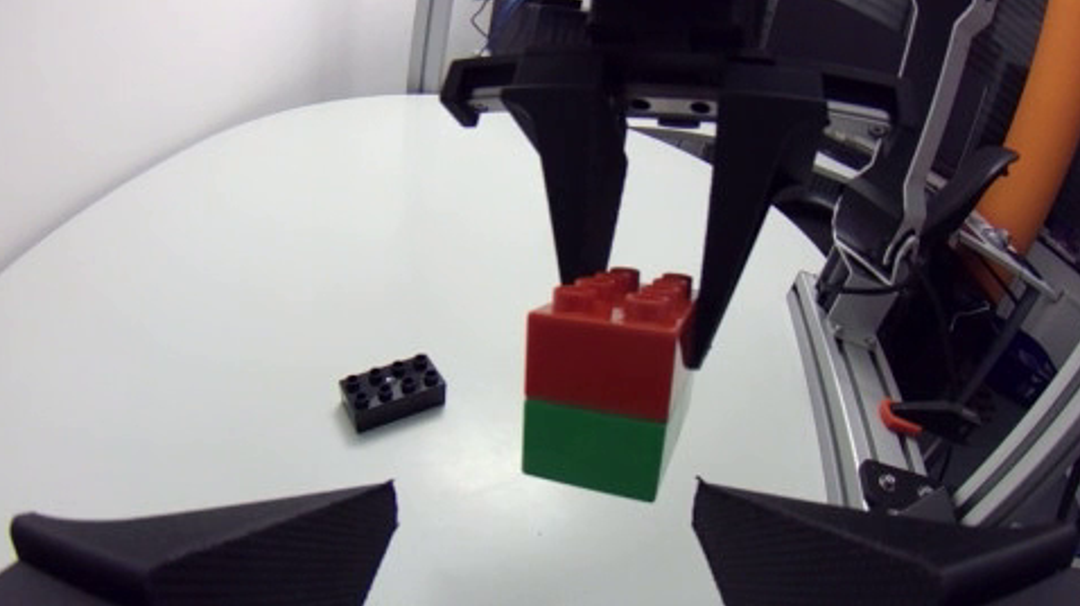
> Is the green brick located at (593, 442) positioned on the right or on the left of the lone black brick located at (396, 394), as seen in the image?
right
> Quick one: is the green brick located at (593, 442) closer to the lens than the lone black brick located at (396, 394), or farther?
closer
